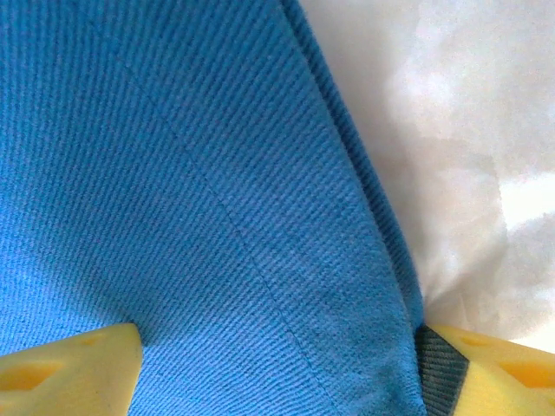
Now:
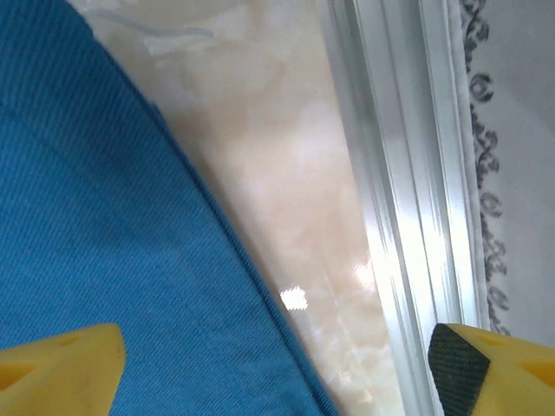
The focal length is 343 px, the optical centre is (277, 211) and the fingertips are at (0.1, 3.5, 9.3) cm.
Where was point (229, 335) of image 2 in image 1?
[293, 259]
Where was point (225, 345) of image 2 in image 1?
[284, 277]
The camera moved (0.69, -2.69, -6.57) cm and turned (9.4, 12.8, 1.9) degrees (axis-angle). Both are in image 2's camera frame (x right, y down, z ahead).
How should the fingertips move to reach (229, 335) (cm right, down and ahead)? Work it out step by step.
Match in image 1: (293, 259)
Lens distortion: small
With the camera's turn undone = (293, 259) rotated by (-9.4, -12.8, -1.9) degrees = (217, 320)
Disparity in y = 320 − 335 = -15 px
Pixels from centre = 320 − 211 = 109 px
Depth = (focal length × move down − pixels from centre × move ahead) / disparity = (343 × (-2.69) − 109 × (-6.57)) / (-15) = (-922.67 − (-716.13)) / (-15) = -206.54 / (-15) = 13.8 cm
Right of the camera = (x − centre x) × depth / focal length = (229 − 277) × 13.8 / 343 = -1.9 cm
Down from the camera = (y − centre y) × depth / focal length = (335 − 211) × 13.8 / 343 = 5.0 cm
From the fingertips = (right, down, depth) − fingertips = (-1.9, 5.0, 13.8) − (0.1, 3.5, 9.3) = (-2.0, 1.5, 4.5) cm
Between the fingers? no
